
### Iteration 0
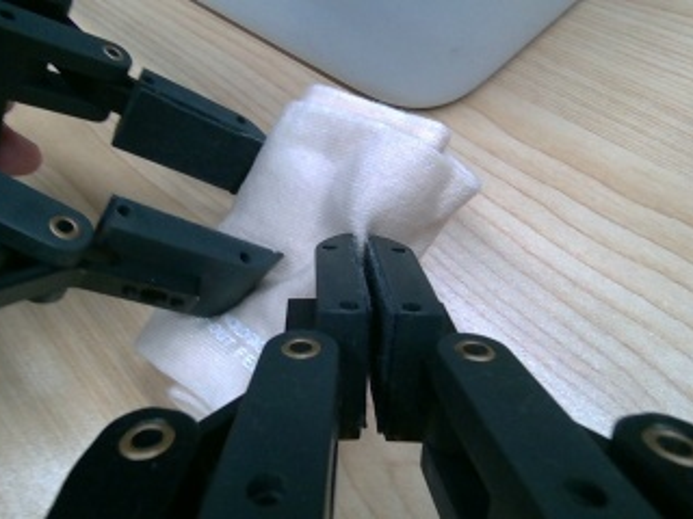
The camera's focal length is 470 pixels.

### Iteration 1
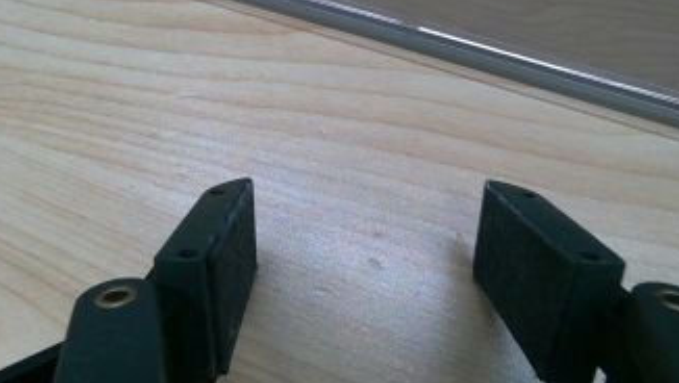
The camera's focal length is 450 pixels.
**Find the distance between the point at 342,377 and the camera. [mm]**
The z-distance from the camera to the point at 342,377 is 95 millimetres.

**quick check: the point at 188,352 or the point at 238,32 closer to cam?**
Weighing the point at 188,352 against the point at 238,32 for camera distance, the nearer is the point at 188,352.

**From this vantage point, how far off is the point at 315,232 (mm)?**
The point at 315,232 is at a depth of 112 millimetres.

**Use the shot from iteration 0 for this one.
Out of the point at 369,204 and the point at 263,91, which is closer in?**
Of the point at 369,204 and the point at 263,91, nearest the camera position is the point at 369,204.

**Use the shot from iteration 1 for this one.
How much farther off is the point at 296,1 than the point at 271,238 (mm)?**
Relative to the camera, the point at 296,1 is deeper than the point at 271,238 by 42 millimetres.

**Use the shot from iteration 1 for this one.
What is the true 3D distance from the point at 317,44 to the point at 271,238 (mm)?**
Measured in 3D, the distance from the point at 317,44 to the point at 271,238 is 68 millimetres.

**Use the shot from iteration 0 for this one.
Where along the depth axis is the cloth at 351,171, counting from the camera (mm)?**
The distance from the camera to the cloth at 351,171 is 99 millimetres.

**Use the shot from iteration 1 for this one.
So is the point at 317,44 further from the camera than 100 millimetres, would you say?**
Yes.

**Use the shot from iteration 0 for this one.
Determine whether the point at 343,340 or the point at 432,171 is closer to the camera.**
Out of the point at 343,340 and the point at 432,171, closest to the camera is the point at 343,340.

